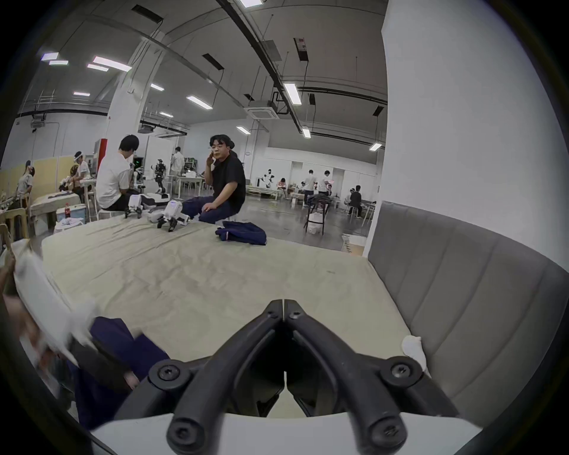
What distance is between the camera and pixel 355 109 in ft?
20.917

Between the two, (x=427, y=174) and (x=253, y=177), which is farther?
(x=253, y=177)

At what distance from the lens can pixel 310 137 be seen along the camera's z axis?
744.2 cm

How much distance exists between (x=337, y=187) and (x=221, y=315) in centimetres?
821.6

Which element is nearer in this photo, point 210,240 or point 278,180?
point 210,240

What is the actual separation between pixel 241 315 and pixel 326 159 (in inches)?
327.17

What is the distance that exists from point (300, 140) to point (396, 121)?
7.638 meters

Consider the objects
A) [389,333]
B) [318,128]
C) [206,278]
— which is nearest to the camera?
[389,333]

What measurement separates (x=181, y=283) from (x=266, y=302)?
0.294 m

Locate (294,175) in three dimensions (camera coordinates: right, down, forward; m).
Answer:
(0.484, -2.580, 8.026)

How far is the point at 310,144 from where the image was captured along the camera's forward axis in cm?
767.8

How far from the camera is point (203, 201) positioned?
1492mm

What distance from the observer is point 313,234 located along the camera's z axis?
3172 millimetres

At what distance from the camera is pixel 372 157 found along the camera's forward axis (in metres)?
7.300

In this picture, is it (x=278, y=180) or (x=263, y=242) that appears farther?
(x=278, y=180)

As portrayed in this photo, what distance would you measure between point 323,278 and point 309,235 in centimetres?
235.8

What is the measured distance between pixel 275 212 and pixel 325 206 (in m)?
2.054

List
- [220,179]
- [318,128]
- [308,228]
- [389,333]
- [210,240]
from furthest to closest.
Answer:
[318,128] → [308,228] → [220,179] → [210,240] → [389,333]

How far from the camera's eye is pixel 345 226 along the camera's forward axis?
14.901ft

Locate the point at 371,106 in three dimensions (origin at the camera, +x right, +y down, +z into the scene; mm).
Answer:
(4017, -5615, 5765)

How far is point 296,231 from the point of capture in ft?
10.446

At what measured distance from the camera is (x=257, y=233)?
3.218 ft

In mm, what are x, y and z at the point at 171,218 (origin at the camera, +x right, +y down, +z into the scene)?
(-713, -60, 908)
